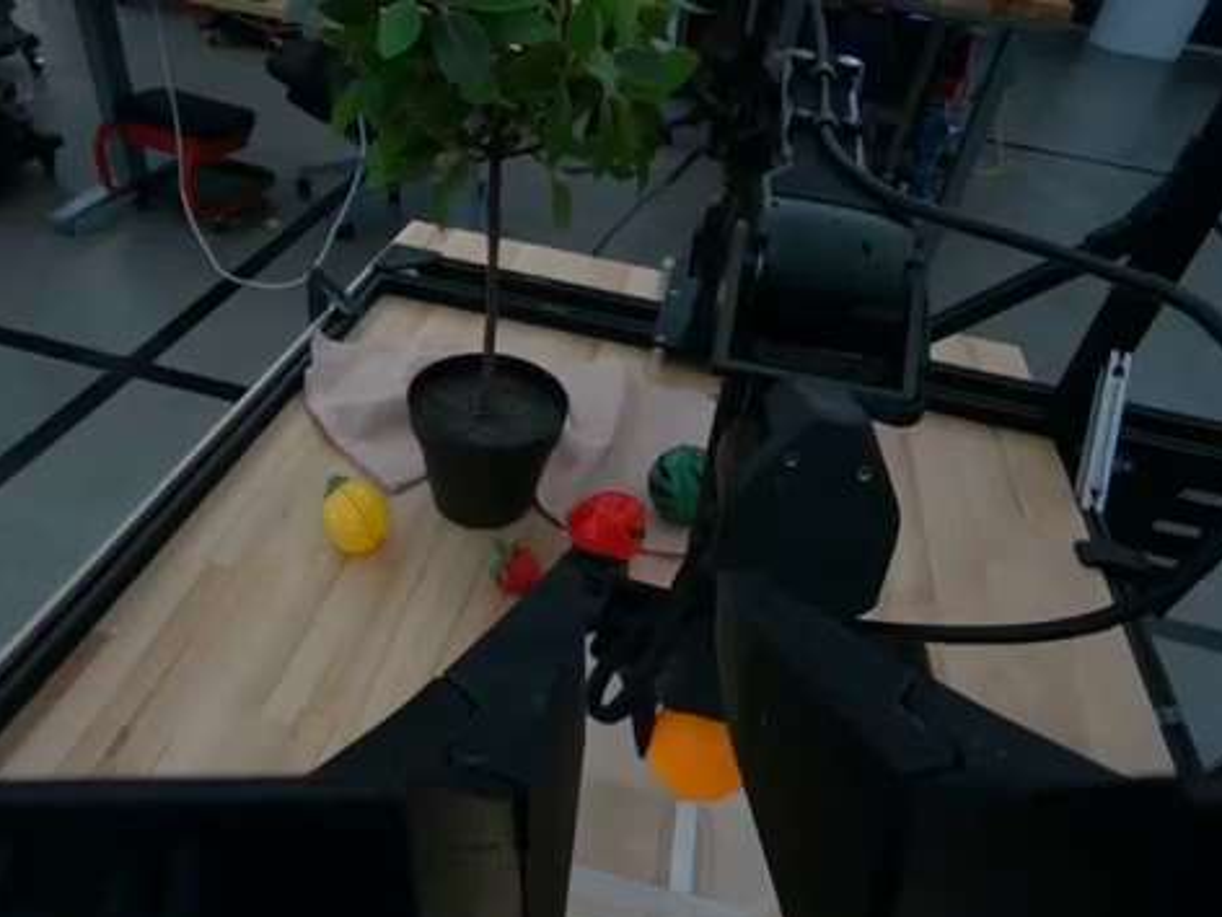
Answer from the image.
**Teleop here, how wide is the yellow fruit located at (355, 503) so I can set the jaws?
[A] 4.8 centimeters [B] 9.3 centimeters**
[A] 4.8 centimeters

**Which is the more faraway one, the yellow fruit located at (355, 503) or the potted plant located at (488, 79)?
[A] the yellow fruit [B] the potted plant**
[A] the yellow fruit

